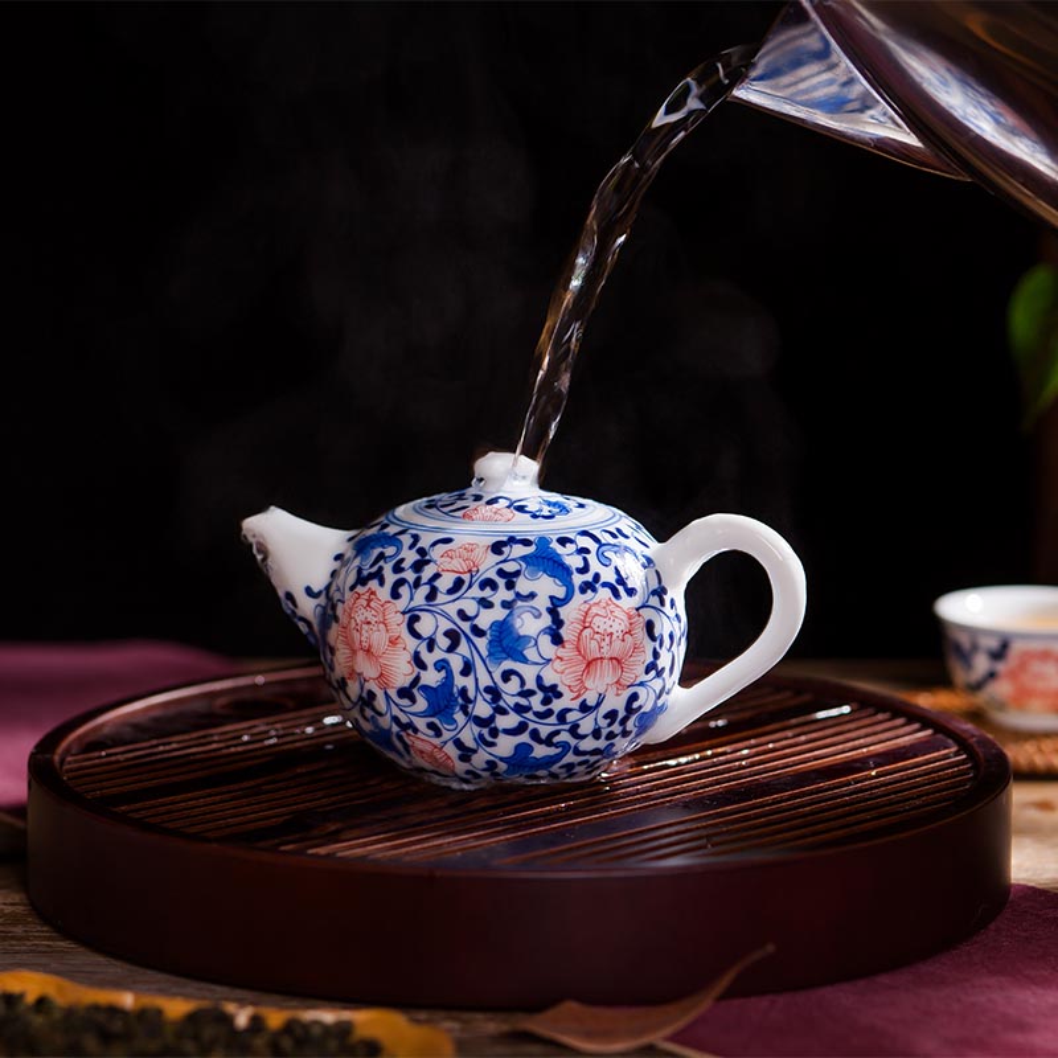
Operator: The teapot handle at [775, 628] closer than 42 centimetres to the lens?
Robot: no
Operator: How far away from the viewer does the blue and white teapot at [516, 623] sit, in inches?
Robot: The camera is 29.7 inches from the blue and white teapot at [516, 623].
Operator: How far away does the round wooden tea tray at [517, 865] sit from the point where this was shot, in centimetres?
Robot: It's 71.6 centimetres away.
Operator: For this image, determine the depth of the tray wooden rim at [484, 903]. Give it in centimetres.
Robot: 70.5 centimetres.
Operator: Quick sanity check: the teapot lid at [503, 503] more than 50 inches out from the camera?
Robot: no
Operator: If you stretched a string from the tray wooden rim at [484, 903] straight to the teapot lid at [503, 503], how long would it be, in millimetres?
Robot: 133 millimetres or so.
